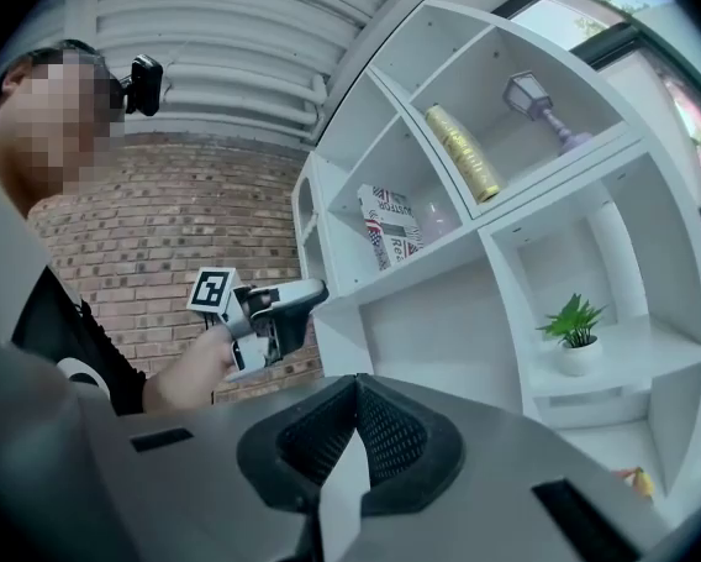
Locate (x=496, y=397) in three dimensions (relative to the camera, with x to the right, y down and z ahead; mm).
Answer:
(447, 357, 425)

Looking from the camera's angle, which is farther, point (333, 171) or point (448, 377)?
point (333, 171)

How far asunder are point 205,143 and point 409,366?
1720 millimetres

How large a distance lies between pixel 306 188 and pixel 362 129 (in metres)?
0.360

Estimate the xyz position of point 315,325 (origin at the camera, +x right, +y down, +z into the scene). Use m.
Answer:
(-0.150, 0.189, 0.776)

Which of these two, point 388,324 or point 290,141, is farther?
point 290,141

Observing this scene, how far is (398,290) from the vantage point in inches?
29.11

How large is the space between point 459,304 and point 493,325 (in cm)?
12.2

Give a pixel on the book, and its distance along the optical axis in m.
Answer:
[388,225], 0.465 m

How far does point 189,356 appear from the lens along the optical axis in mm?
217

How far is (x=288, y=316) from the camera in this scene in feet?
0.882

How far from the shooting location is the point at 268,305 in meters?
0.232

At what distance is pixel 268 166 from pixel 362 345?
1.241 m

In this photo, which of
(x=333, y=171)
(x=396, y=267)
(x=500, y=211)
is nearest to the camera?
(x=500, y=211)

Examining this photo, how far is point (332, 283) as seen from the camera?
1.912 feet

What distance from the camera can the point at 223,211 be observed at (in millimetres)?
838

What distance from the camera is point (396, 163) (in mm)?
482

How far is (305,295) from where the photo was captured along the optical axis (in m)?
0.246
